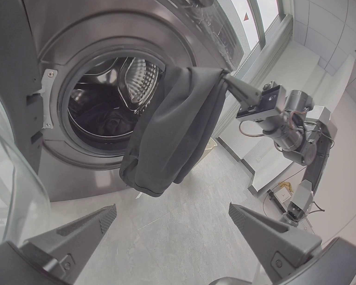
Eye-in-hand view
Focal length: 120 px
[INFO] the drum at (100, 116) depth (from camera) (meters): 0.37
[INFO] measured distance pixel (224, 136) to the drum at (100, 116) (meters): 2.43
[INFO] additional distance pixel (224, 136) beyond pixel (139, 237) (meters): 2.02
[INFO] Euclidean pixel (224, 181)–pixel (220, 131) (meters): 1.31
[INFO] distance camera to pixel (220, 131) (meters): 2.38
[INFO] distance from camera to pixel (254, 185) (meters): 1.59
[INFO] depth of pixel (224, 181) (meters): 1.31
